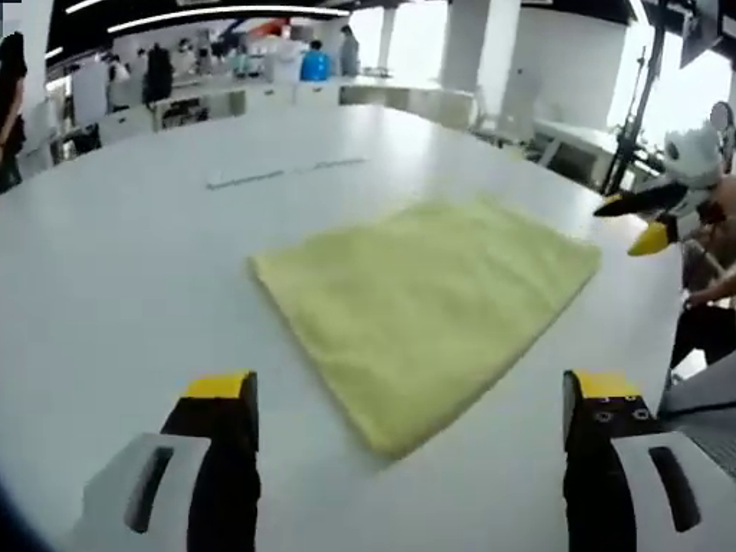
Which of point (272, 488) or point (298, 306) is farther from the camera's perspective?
point (298, 306)

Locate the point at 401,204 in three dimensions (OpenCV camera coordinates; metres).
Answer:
(0.044, -0.094, 0.397)

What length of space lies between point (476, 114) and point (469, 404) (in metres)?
3.59

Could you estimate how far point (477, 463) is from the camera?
147 millimetres

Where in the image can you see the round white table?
(108, 253)

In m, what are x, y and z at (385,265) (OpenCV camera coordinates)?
(0.017, -0.010, 0.289)

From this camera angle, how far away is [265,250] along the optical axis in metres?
0.30

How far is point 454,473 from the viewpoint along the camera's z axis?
0.472 feet

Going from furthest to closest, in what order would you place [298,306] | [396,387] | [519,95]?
[519,95] → [298,306] → [396,387]

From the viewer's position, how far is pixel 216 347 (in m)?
0.20

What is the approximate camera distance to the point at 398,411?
0.17m

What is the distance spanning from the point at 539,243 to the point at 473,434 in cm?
27.5

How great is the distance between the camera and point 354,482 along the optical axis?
144 millimetres

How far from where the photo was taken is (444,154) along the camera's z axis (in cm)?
61.4

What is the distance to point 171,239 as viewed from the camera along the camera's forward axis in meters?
0.30

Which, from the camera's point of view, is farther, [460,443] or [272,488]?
[460,443]

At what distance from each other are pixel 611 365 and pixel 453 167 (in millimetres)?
461

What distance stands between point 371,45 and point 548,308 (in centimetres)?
669.7

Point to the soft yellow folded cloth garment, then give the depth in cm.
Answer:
[427,304], 25.2 cm
